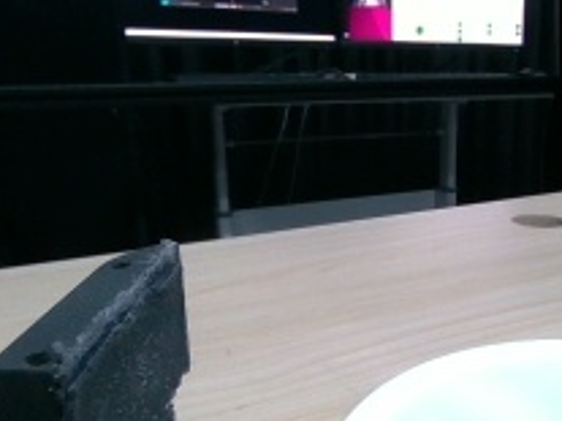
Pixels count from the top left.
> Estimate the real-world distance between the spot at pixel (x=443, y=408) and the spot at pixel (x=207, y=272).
Approx. 23.3 centimetres.
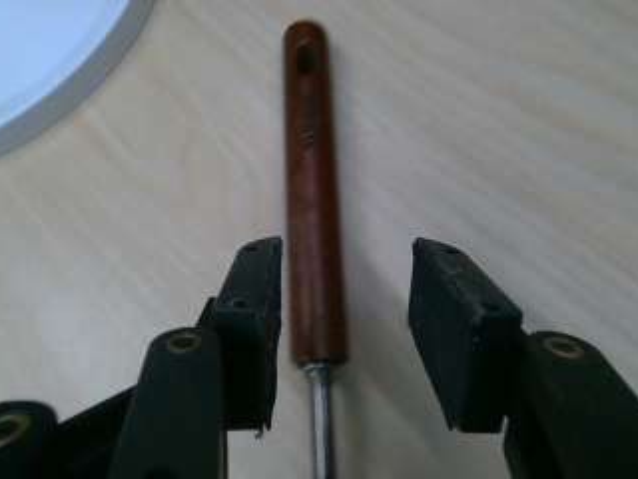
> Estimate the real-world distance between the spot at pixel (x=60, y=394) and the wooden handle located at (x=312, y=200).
Approx. 10.5 centimetres.
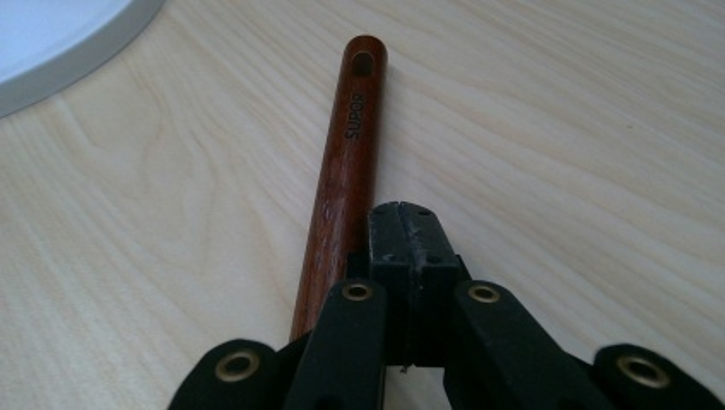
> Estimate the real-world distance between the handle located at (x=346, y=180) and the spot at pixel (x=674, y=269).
Approx. 10.8 centimetres.
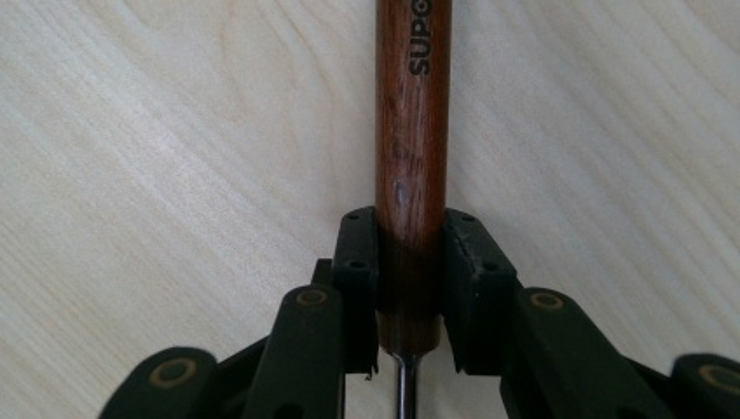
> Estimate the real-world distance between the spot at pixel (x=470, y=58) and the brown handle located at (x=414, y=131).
Approx. 4.3 centimetres.
